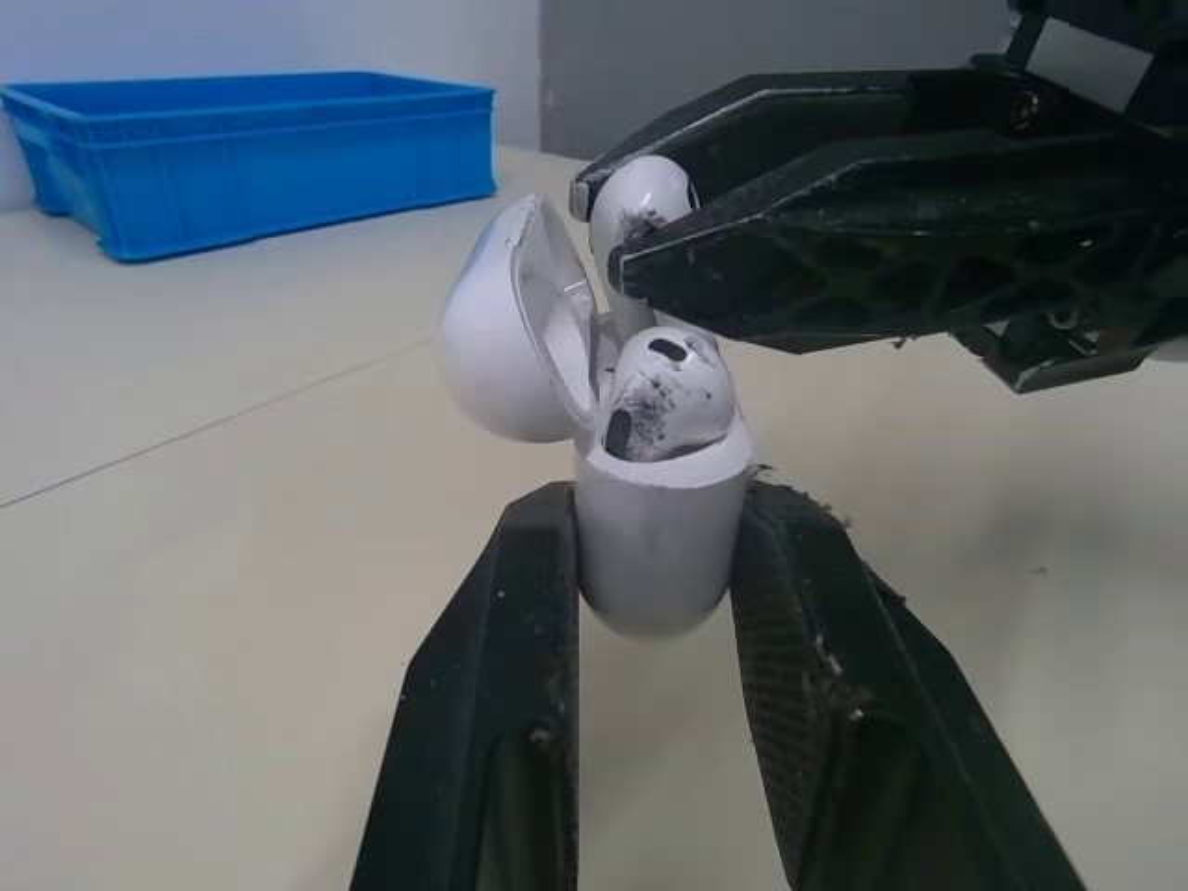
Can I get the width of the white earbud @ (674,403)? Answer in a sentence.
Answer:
From the image, the width of the white earbud @ (674,403) is estimated at 1.3 cm.
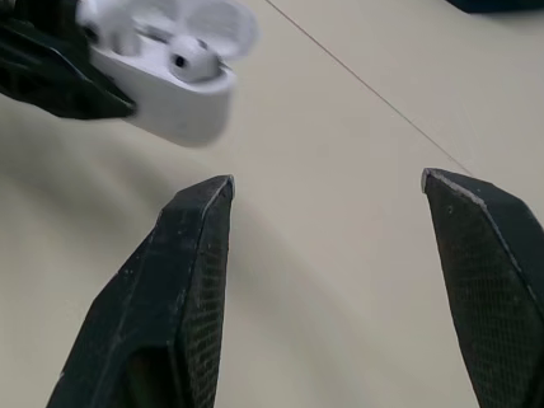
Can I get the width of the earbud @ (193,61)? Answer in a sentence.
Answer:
From the image, the width of the earbud @ (193,61) is estimated at 1.5 cm.
